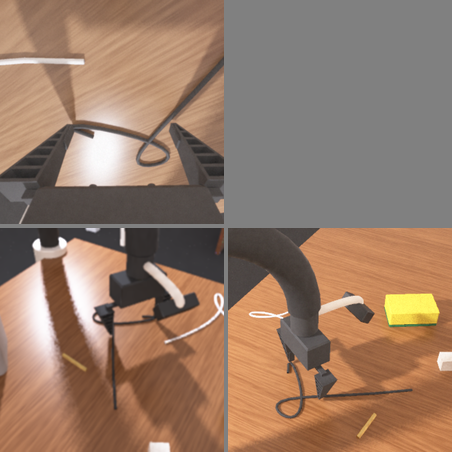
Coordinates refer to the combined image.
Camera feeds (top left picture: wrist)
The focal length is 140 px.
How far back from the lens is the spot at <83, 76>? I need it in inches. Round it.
around 5 inches
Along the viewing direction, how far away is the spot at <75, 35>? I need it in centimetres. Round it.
around 11 centimetres
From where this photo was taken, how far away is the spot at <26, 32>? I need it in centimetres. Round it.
around 11 centimetres
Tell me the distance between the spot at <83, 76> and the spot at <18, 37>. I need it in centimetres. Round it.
around 5 centimetres
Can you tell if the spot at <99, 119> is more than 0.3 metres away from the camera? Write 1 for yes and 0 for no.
0
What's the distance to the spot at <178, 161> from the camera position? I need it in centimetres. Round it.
around 19 centimetres
